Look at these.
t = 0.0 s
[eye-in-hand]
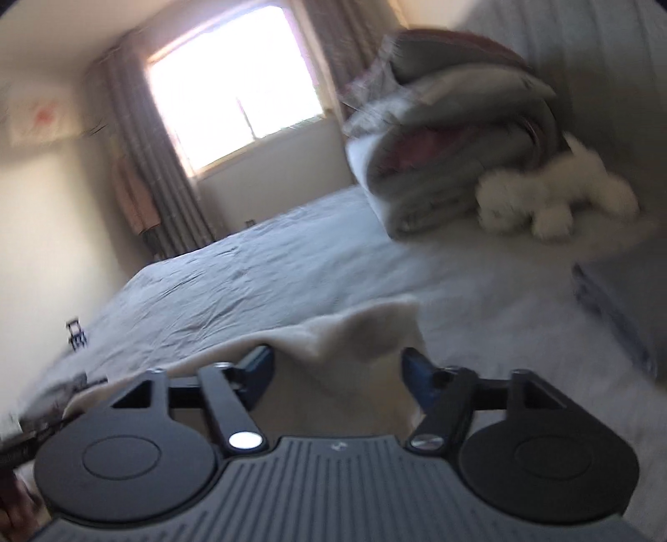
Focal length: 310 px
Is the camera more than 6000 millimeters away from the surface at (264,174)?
No.
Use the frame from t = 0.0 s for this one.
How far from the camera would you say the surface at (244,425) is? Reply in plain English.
That's 61 millimeters.
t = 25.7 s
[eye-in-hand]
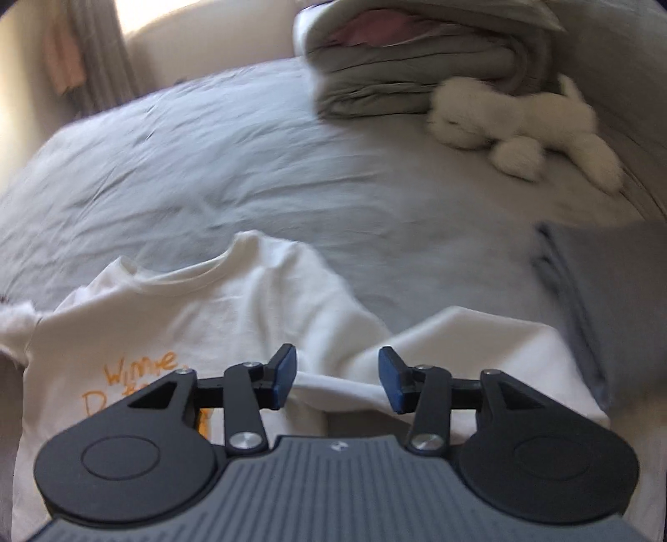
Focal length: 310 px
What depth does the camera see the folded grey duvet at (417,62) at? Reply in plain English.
I'd estimate 456 millimeters.
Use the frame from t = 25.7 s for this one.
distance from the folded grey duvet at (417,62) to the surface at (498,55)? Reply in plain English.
Roughly 182 millimeters.
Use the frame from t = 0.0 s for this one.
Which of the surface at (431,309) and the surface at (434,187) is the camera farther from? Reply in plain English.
It's the surface at (434,187).
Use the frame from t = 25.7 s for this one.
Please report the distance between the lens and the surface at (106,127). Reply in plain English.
About 855 millimeters from the camera.
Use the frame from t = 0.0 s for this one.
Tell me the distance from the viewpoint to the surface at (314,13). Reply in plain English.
Depth: 1748 millimeters.
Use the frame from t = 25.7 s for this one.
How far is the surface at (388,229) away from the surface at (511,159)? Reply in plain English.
My estimate is 218 millimeters.
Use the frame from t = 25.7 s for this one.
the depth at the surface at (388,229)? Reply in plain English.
About 310 millimeters from the camera.
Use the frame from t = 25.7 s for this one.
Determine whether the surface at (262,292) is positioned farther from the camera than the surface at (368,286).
No.
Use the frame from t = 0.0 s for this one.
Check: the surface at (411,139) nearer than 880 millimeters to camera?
Yes.
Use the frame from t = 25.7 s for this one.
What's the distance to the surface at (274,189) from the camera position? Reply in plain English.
Roughly 378 millimeters from the viewpoint.
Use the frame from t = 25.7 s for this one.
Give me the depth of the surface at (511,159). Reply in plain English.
It's roughly 348 millimeters from the lens.
